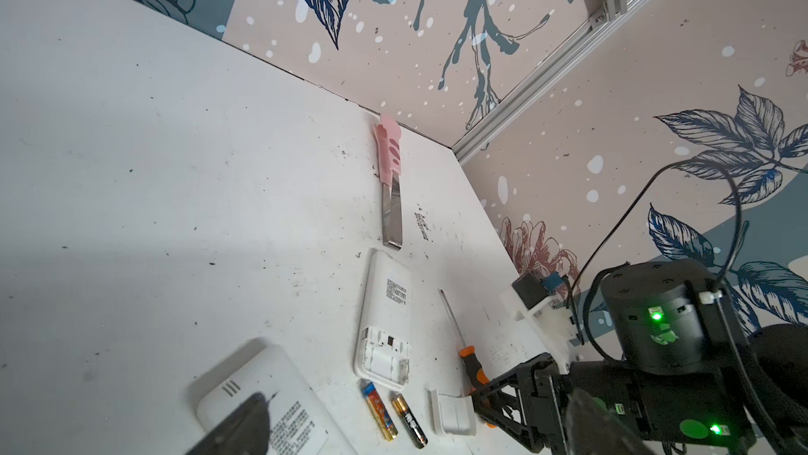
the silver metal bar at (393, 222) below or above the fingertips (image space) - above
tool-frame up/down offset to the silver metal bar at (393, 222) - down 3.0in
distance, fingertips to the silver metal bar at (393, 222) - 11.7in
